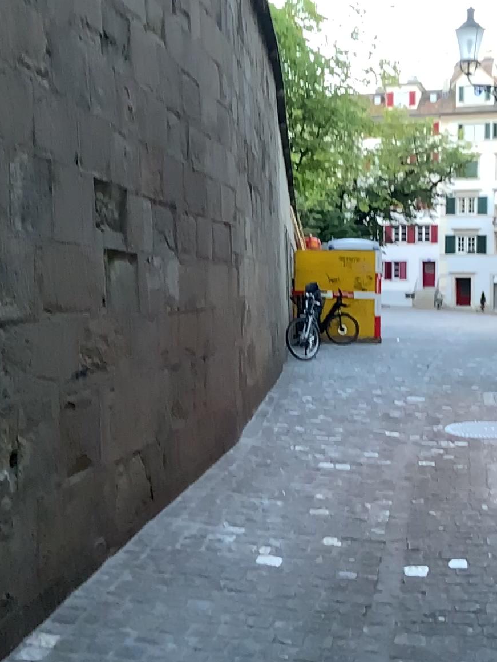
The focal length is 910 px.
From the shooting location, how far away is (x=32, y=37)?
10.8 ft

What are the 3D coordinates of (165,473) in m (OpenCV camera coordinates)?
(-0.45, 0.78, 5.09)

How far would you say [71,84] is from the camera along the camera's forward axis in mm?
3674

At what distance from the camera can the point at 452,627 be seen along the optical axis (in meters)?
3.29

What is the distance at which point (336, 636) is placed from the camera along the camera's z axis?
128 inches

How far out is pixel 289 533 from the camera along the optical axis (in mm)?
4439

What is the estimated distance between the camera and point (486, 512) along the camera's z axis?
15.3ft

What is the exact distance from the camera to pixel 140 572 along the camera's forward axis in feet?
12.7

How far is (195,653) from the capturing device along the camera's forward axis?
3.12 m

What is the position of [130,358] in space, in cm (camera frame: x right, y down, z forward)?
(-56, 13, 446)

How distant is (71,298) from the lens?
367 centimetres
